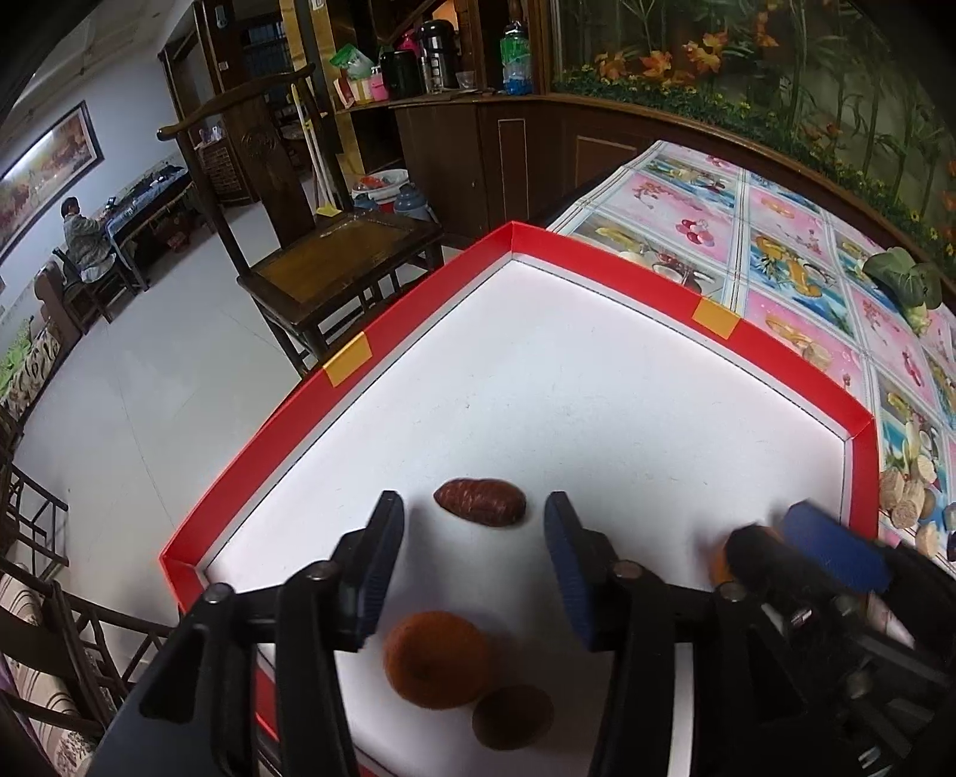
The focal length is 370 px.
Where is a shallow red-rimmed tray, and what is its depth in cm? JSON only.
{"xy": [419, 323], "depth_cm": 18.4}
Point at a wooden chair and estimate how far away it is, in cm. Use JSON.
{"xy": [341, 263], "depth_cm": 77.3}
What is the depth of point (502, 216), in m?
1.406
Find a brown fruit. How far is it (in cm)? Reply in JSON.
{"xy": [512, 716], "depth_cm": 8.0}
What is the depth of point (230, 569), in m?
0.124
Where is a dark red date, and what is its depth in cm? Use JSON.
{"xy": [481, 510], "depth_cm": 12.6}
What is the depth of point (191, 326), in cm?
162.4
